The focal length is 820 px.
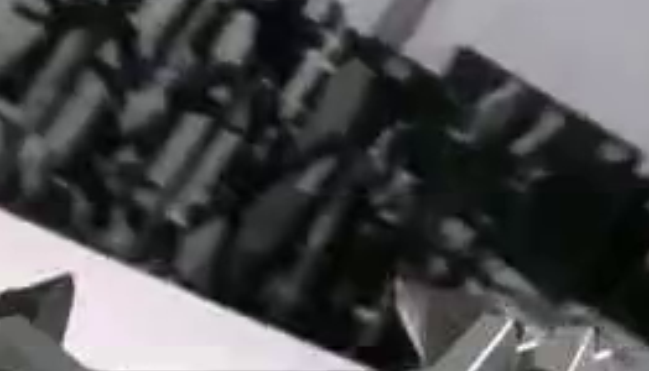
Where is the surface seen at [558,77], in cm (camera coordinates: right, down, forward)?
(63.4, -30.5, 237.1)

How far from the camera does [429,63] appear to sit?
83.19 inches

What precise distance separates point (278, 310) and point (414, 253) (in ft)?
1.198

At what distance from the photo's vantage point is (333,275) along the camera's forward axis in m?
1.489

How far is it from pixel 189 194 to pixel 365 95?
1.192ft

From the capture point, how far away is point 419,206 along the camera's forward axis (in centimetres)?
165.2

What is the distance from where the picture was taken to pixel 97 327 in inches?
19.14

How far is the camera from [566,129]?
181.8 cm

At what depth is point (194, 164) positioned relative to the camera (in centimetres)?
125.7

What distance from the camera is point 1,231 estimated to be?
50.6cm

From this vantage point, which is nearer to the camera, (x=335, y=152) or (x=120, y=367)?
(x=120, y=367)

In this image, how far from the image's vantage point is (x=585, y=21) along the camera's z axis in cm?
232.4

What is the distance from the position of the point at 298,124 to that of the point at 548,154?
1.936 ft

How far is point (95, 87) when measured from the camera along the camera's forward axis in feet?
3.316

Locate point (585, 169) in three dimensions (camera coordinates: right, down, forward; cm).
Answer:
(51.8, -3.9, 176.4)

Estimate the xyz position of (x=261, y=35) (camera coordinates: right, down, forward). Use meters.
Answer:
(-0.099, -0.232, 1.253)

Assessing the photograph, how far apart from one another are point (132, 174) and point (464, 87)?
3.657ft

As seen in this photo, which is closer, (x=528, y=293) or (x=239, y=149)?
(x=239, y=149)

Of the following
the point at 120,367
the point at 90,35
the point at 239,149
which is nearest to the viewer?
the point at 120,367

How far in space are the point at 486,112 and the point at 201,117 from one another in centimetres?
91.4

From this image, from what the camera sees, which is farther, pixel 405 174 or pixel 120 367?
pixel 405 174

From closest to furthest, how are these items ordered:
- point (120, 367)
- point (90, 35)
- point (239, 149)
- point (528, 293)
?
1. point (120, 367)
2. point (90, 35)
3. point (239, 149)
4. point (528, 293)

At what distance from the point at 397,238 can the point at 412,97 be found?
327mm
